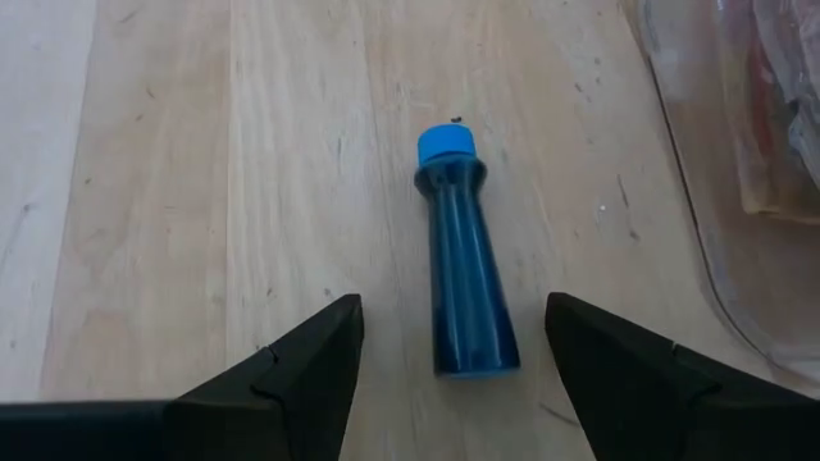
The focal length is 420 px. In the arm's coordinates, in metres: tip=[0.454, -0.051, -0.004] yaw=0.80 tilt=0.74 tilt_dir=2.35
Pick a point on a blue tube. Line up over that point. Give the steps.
Blue tube: pixel (474, 337)
Going straight down, the gripper lands at: (451, 307)
Gap right in the image ≈ 0.003 m
Gap up in the image ≈ -0.010 m
Image right, in the arm's axes = (cos(yaw), sin(yaw)) = (cos(0.80), sin(0.80)) = (0.697, 0.717)
Image up, in the arm's axes = (-sin(yaw), cos(yaw)) = (-0.717, 0.697)
Move = gap right × image right + gap up × image up = 0.003 × (0.697, 0.717) + (-0.010) × (-0.717, 0.697) = (0.009, -0.005) m
New position = tip + move = (0.454, -0.051) + (0.009, -0.005) = (0.463, -0.056) m
Distance to move = √(0.009² + (-0.005)²) = 0.010 m
Lined up before moving (within 0.02 m)? 0.010 < 0.02, so yes
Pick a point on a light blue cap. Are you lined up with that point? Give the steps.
Light blue cap: pixel (449, 138)
Going straight down, the gripper lands at: (451, 307)
Gap right in the image ≈ -0.001 m
Gap up in the image ≈ 0.041 m
Image right, in the arm's axes = (cos(yaw), sin(yaw)) = (cos(0.80), sin(0.80)) = (0.697, 0.717)
Image up, in the arm's axes = (-sin(yaw), cos(yaw)) = (-0.717, 0.697)
Move = gap right × image right + gap up × image up = -0.001 × (0.697, 0.717) + 0.041 × (-0.717, 0.697) = (-0.030, 0.028) m
New position = tip + move = (0.454, -0.051) + (-0.030, 0.028) = (0.424, -0.023) m
Distance to move = √((-0.030)² + 0.028²) = 0.041 m
Lined up (within 0.02 m)? 0.041 ≥ 0.02, so no
